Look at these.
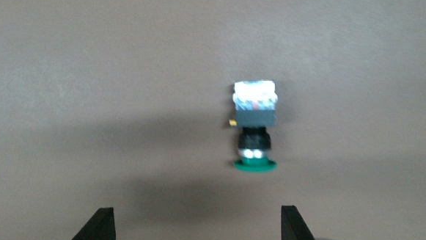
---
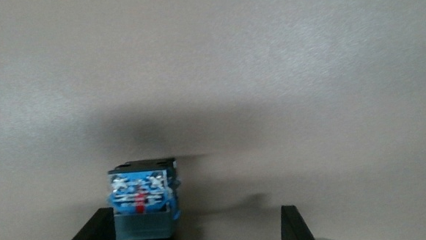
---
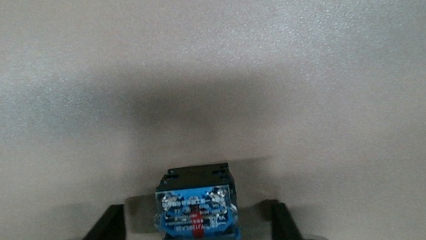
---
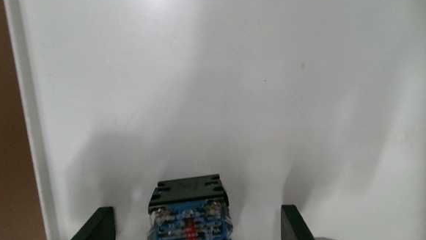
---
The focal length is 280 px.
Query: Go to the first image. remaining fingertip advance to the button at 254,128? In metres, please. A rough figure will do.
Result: Around 0.08 metres.
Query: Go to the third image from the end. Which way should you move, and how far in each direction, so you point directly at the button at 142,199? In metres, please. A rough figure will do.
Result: 0.03 metres left, 0.01 metres up.
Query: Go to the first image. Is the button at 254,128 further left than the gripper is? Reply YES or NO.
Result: NO.
